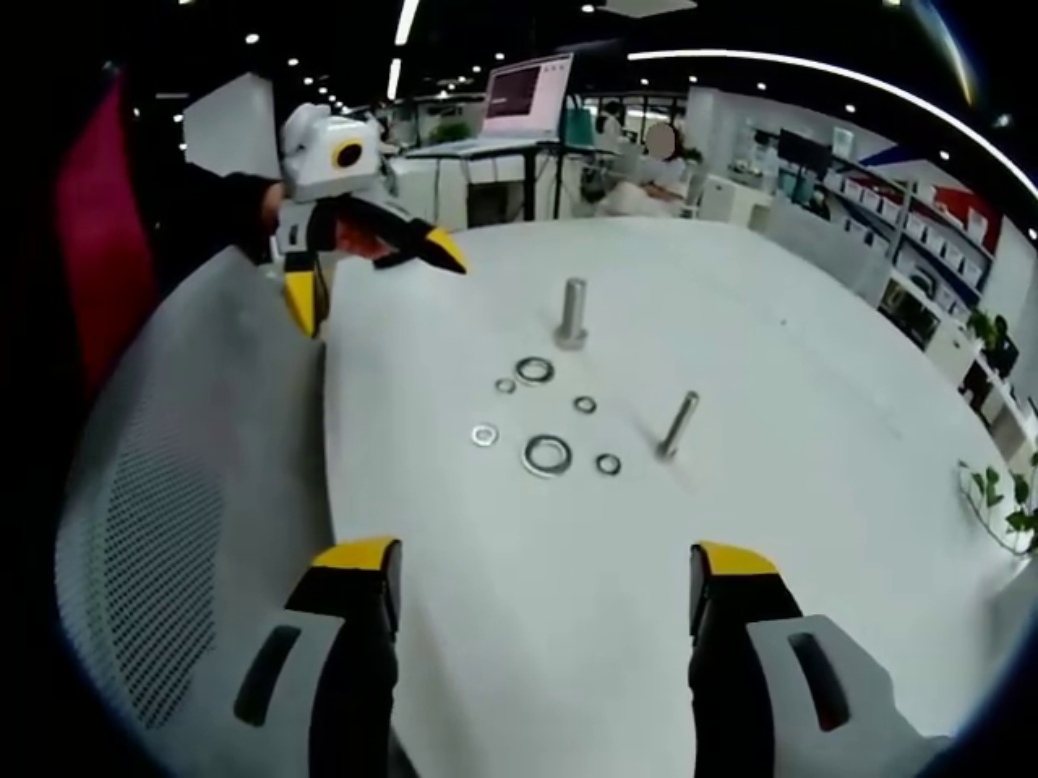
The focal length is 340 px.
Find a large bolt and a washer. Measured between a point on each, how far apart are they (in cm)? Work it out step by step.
Large bolt: at (571, 336), depth: about 32.3 cm
Washer: at (542, 446), depth: about 24.6 cm
Offset across the image: about 9.8 cm
Depth offset = 32.3 - 24.6 = 7.7 cm
Total distance = sqrt(offset across the image^2 + depth offset^2) = sqrt(9.8^2 + 7.7^2) = 12.5 cm
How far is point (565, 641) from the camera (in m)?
0.149
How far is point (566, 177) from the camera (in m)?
2.132
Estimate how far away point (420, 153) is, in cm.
66.1
